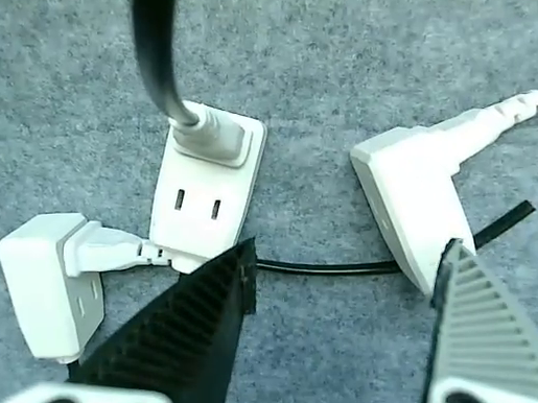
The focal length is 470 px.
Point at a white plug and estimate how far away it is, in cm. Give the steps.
Location: (212, 157)
Edges: (158, 179), (249, 202)
Size in pixels = sqrt((249 - 158)**2 + (202 - 179)**2) = 94 px
Physical size ~ 2.9 cm
Depth = focal length * physical size / size in pixels = 470 * 2.9 / 94 = 14.5 cm
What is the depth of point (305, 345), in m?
0.183
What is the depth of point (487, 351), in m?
0.082
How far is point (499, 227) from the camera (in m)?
0.158
